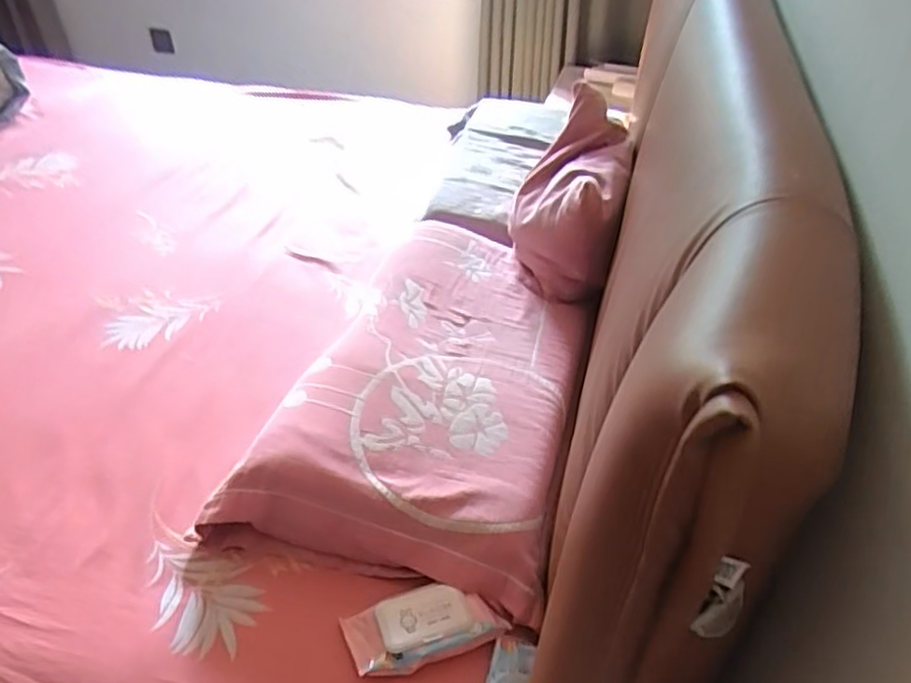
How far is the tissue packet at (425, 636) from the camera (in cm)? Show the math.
Endpoints: (350, 655), (484, 602)
Actual size ≈ 15.4 cm
Size in the image = sqrt((484 - 350)^2 + (655 - 602)^2) = 144 px
Focal length ≈ 690 px
Depth = focal length * actual size / size in the image = 690 * 15.4 / 144 = 73.8 cm
